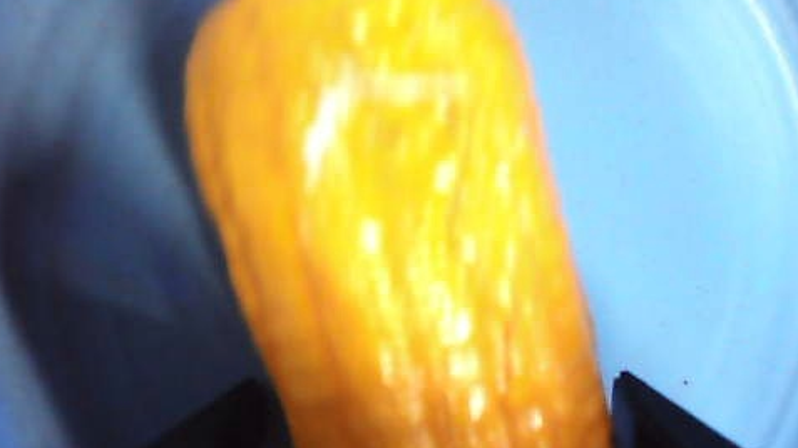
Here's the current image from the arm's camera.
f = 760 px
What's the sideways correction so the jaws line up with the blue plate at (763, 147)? right: 2.9 inches
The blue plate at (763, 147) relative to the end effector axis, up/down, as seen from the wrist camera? up: 1.0 inches
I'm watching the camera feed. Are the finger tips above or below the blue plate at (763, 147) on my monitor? below
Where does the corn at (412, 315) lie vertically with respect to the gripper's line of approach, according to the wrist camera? up: 1.1 inches
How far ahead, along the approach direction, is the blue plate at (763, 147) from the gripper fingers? 2.5 inches
